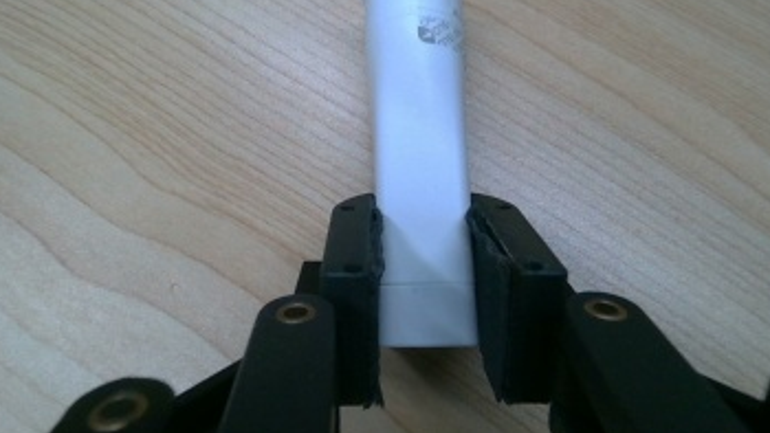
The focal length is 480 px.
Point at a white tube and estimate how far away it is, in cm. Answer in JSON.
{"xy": [419, 110], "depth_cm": 8.6}
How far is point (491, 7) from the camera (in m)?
0.13
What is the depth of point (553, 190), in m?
0.12
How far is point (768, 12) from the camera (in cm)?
13.3
